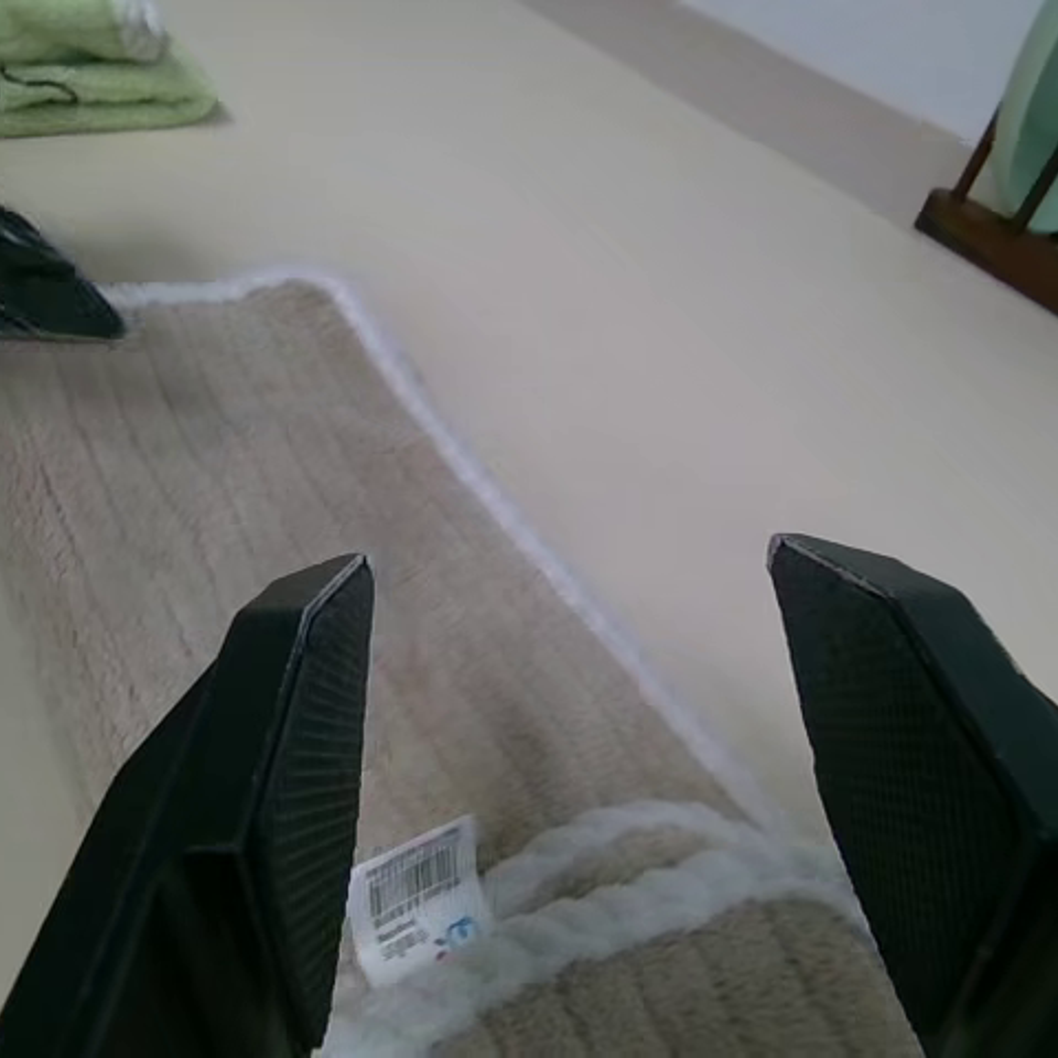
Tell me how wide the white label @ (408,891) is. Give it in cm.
Roughly 2.3 cm.
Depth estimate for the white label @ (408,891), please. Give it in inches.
Maybe 5.8 in.
